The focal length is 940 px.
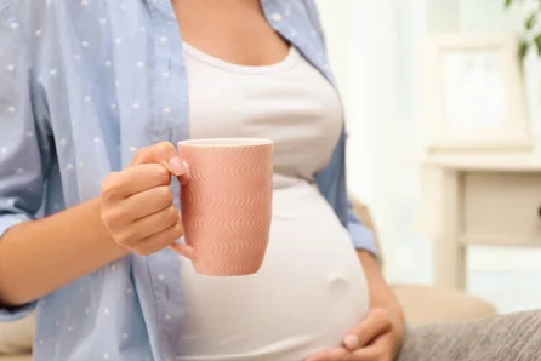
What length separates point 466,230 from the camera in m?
1.86

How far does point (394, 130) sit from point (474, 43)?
412 mm

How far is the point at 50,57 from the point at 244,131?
0.66 ft

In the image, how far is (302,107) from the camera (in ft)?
3.29

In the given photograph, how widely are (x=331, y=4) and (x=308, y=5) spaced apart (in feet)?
3.80

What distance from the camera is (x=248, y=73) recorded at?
969mm

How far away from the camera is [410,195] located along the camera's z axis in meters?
2.53

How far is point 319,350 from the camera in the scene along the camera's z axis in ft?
3.08

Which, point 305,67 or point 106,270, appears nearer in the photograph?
point 106,270

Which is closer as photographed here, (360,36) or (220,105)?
(220,105)

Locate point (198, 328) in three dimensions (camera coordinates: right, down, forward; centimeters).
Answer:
(-7, 14, 89)

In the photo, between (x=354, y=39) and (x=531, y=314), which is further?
(x=354, y=39)

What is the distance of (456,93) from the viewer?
210cm

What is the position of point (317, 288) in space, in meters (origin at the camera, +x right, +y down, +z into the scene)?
(0.05, 0.11, 0.94)

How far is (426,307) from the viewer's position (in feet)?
5.25

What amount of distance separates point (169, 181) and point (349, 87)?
5.72ft

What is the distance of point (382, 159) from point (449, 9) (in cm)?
43

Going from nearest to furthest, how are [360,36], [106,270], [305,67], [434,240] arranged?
[106,270], [305,67], [434,240], [360,36]

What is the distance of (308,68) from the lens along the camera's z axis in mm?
1071

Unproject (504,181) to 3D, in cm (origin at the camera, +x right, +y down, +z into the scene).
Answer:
(45, 0, 182)

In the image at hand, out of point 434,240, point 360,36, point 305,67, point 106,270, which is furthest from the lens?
point 360,36

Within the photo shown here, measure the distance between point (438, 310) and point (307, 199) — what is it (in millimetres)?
651

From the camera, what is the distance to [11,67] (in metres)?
0.86
